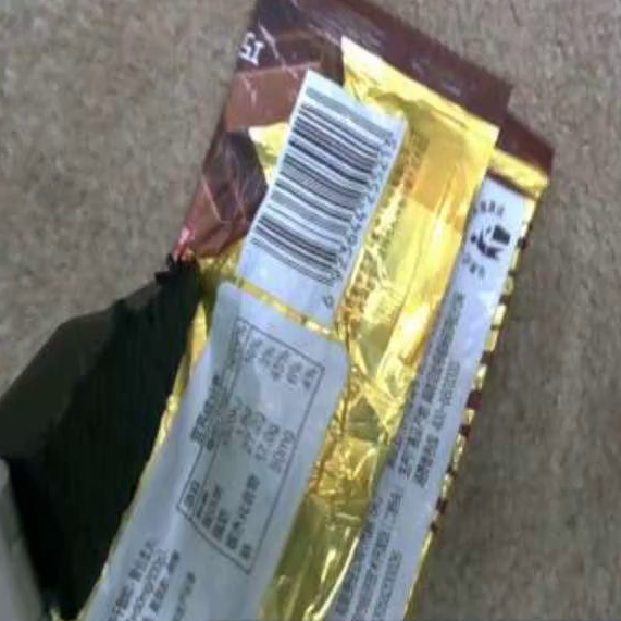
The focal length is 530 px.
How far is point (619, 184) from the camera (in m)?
0.144
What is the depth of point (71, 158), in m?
0.128
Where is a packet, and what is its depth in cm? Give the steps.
Location: (324, 256)
Opposite edges: (197, 316), (410, 385)
Apparent size = √((410 − 197)² + (385 − 316)²) = 224 px
Real size ≈ 5.0 cm
Depth = focal length × real size / apparent size = 530 × 5.0 / 224 = 11.8 cm
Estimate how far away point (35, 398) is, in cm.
7.6
